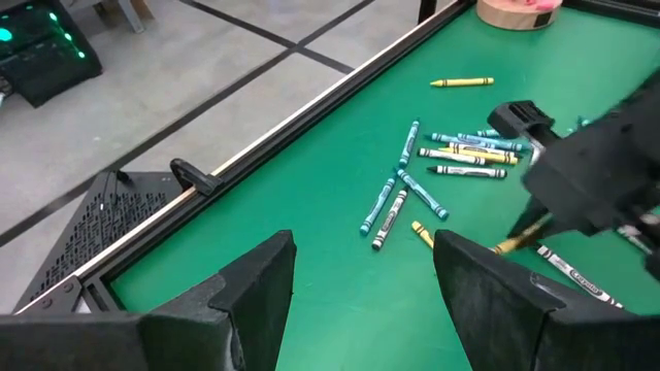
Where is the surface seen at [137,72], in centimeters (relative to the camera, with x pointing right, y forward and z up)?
(-102.7, 173.9, 60.8)

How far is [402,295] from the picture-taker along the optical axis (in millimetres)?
312

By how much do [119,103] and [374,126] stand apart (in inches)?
63.32

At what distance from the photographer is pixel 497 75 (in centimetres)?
50.1

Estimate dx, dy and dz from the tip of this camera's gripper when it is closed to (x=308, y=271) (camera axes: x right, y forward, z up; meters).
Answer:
(-0.034, 0.220, -0.063)

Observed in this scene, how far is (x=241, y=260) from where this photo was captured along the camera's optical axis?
0.08 metres

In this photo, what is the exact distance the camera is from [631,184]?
0.633 ft

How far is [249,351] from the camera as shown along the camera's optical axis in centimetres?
6.7

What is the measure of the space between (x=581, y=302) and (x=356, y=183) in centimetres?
33.4

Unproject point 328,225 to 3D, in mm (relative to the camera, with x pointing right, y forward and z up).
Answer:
(-5, 362, -40)

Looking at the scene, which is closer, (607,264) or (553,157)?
(553,157)

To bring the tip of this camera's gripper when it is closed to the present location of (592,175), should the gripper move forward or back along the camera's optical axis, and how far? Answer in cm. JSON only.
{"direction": "forward", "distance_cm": 9.1}

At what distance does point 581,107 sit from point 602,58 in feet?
0.43

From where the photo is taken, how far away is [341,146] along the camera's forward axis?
43.1 cm

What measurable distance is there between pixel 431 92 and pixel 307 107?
18.4 cm

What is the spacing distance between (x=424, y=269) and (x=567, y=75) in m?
0.40

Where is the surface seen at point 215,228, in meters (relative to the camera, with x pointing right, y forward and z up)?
(-0.129, 0.365, -0.044)

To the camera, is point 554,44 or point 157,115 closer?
point 554,44

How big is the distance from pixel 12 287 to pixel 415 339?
1360 mm

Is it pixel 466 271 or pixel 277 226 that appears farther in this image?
pixel 277 226

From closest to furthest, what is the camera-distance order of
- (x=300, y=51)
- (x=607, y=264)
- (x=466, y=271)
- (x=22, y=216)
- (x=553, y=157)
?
(x=466, y=271) < (x=553, y=157) < (x=607, y=264) < (x=22, y=216) < (x=300, y=51)

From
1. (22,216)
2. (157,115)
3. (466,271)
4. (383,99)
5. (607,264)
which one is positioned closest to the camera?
(466,271)

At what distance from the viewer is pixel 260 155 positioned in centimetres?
41.2

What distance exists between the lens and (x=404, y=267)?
12.92 inches

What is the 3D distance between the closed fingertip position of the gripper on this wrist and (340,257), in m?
0.23

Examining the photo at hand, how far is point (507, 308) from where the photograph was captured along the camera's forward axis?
68 mm

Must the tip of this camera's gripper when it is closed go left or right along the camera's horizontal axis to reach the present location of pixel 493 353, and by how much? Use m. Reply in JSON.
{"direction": "right", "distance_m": 0.025}
